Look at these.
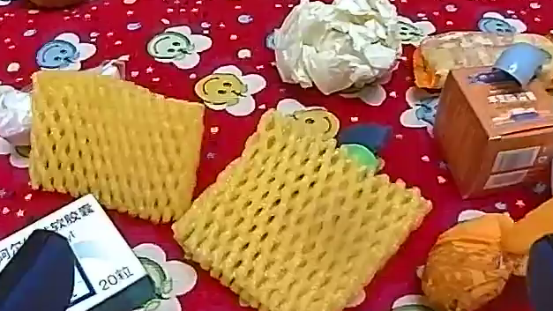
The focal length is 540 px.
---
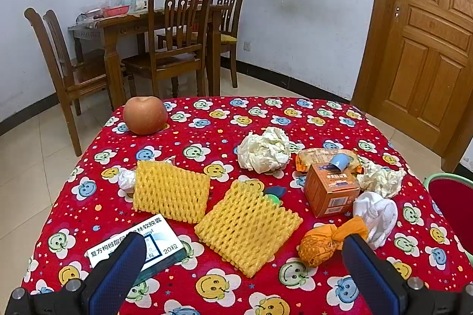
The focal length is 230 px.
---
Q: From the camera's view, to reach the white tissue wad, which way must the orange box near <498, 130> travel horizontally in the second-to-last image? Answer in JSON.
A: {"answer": "left"}
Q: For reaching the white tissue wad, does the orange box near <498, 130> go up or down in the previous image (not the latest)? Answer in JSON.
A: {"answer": "up"}
